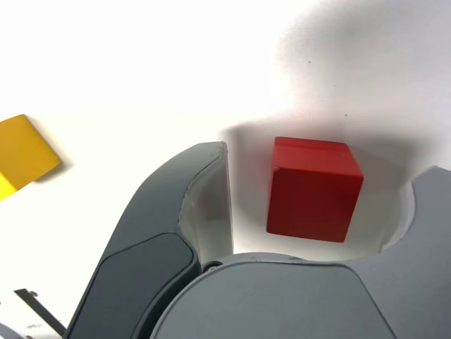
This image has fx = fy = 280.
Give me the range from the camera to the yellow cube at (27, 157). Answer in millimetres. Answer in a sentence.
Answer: From the lens, the yellow cube at (27, 157) is about 176 mm away.
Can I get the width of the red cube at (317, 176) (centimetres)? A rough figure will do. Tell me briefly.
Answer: The red cube at (317, 176) is roughly 4 cm across.
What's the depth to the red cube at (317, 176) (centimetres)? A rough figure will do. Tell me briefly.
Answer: The red cube at (317, 176) sits 12 cm from the camera.
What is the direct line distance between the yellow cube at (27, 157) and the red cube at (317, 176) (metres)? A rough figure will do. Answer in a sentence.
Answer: The yellow cube at (27, 157) and the red cube at (317, 176) sit about 0.18 m from each other.
